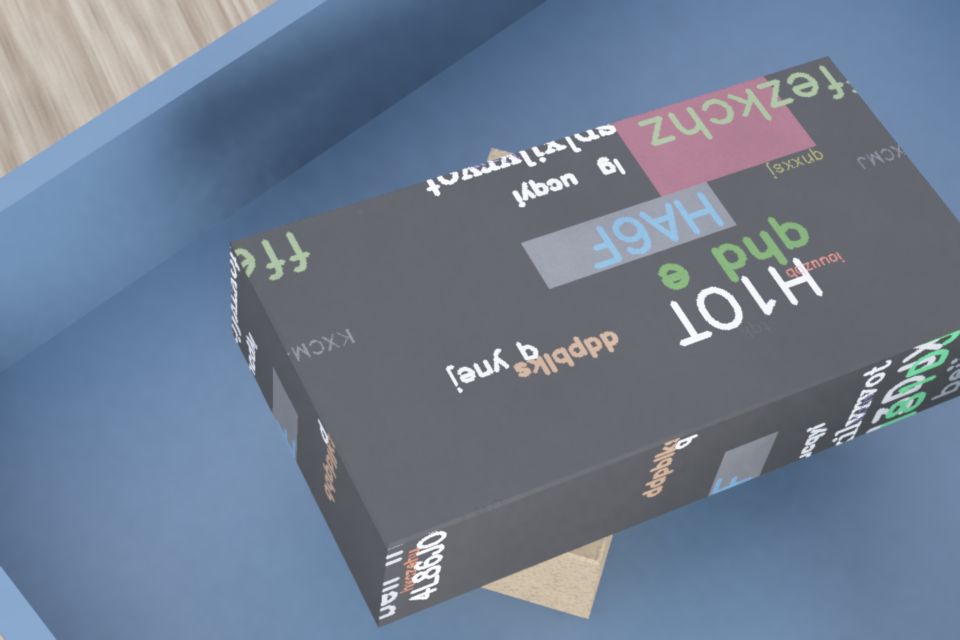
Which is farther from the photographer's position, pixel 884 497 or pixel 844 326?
pixel 884 497

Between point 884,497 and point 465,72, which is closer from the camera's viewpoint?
point 884,497

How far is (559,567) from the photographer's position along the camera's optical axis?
0.472 m

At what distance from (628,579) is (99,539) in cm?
15.1

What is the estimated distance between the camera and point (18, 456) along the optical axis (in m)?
0.522

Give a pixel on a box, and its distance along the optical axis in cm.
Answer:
(599, 329), 43.3 cm

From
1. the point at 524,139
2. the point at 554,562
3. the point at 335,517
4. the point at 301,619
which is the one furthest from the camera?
the point at 524,139

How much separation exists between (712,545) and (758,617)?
24 millimetres

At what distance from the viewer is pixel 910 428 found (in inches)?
20.83

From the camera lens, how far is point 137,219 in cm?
52.5

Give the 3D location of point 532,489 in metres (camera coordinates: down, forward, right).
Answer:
(0.038, 0.404, 0.012)

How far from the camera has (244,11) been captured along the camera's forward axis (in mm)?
601

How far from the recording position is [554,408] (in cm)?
41.8

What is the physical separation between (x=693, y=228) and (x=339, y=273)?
9.1cm

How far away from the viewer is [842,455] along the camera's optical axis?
0.525 meters

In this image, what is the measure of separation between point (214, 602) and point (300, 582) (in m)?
0.025

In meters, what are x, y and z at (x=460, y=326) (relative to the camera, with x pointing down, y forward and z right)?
(0.002, 0.429, -0.005)

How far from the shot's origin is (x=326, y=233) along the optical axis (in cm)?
44.2
